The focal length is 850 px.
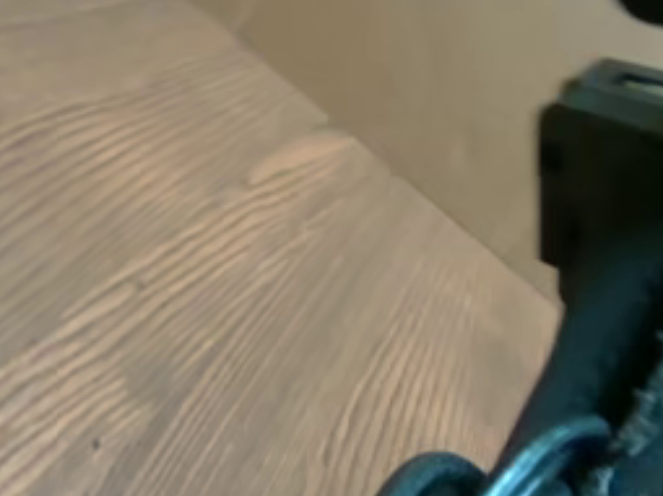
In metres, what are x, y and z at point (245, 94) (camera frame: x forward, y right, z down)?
(0.843, -0.081, -0.148)

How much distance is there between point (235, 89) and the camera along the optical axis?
0.836 m

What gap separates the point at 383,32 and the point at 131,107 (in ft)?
1.018

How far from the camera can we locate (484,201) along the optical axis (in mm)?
916

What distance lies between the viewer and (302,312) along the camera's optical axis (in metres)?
0.615

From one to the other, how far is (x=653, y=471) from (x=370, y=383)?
1.595 feet

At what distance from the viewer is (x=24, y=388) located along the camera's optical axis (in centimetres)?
41.7

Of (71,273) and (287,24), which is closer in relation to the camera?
(71,273)

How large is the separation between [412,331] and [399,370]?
0.061m

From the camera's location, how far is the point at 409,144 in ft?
3.014

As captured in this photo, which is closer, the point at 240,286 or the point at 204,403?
the point at 204,403

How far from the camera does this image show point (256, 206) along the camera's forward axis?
2.266ft

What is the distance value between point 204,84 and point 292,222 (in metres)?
0.178

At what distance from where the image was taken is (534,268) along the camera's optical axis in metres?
0.926

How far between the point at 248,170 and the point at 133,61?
0.445 feet

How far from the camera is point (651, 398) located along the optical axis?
12.2 cm

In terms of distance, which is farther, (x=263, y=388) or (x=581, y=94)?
(x=263, y=388)

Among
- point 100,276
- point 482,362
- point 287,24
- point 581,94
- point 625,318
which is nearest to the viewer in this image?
point 625,318

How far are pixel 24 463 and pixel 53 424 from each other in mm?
29

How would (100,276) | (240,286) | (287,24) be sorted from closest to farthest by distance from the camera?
(100,276) → (240,286) → (287,24)

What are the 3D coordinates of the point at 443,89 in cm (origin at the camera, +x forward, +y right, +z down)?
(88.8, 11.8, -16.4)

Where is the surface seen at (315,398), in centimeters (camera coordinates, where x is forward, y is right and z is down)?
(54.9, -0.9, 9.9)

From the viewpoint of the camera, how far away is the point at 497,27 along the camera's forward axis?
2.796 feet
